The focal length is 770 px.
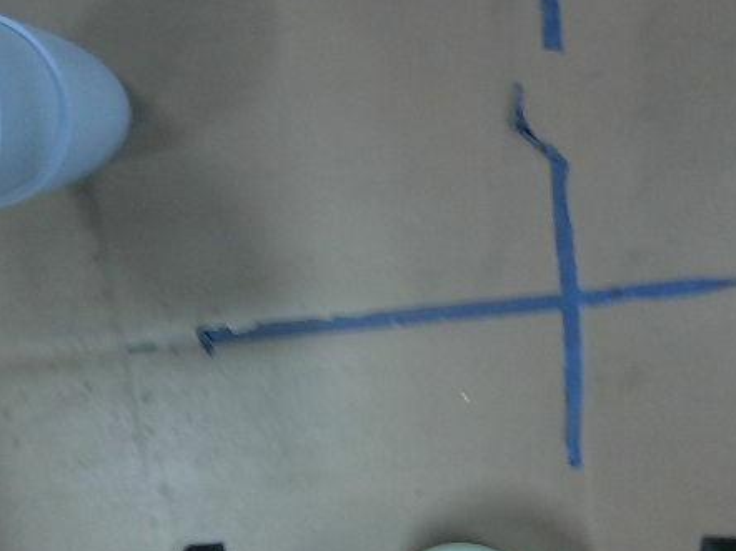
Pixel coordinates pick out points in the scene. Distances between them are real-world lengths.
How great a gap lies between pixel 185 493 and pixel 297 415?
8.4 cm

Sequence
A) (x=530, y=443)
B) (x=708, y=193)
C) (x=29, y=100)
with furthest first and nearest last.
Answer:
1. (x=530, y=443)
2. (x=708, y=193)
3. (x=29, y=100)

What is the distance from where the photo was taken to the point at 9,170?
29.0 centimetres

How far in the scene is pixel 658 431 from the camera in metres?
0.43

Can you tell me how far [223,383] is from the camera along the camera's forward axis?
44.2cm

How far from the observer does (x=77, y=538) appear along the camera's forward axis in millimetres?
470

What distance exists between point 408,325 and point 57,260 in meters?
0.20

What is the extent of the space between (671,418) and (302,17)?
29.6cm

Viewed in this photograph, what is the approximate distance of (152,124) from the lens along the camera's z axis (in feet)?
1.36

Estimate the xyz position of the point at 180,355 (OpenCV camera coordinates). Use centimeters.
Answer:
(-10.5, 4.5, 44.0)

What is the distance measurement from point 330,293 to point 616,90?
0.609 feet

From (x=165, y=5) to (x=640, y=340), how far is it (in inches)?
12.12

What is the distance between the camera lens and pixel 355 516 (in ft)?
1.49

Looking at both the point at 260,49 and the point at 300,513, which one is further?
the point at 300,513

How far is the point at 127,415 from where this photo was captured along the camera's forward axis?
1.477ft

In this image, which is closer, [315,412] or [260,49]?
[260,49]

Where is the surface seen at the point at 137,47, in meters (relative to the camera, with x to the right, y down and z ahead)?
(-0.119, -0.119, 0.406)

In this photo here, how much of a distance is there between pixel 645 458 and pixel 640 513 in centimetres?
3.4

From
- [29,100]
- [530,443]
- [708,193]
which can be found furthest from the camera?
[530,443]

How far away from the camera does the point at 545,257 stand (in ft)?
1.35

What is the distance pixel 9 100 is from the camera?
0.28m

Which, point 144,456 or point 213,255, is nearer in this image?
point 213,255

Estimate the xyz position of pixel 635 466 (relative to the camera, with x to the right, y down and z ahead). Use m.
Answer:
(0.153, 0.109, 0.432)
